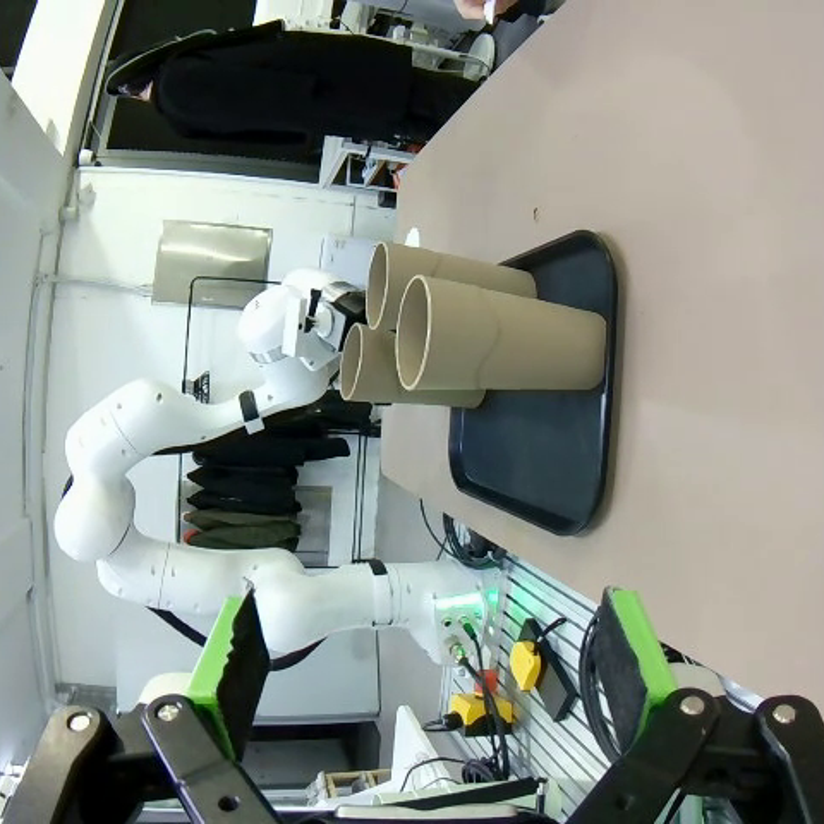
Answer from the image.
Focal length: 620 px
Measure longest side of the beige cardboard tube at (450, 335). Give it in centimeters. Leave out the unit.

16.9

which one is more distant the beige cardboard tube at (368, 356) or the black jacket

black jacket

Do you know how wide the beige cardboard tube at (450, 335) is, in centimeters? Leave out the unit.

7.1

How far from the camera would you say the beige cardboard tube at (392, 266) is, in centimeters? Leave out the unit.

57.2

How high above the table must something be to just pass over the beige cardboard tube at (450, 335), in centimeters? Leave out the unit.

16.0

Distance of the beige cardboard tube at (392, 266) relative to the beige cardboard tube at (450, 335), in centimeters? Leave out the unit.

17.6

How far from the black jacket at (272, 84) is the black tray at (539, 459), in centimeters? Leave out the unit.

210.7

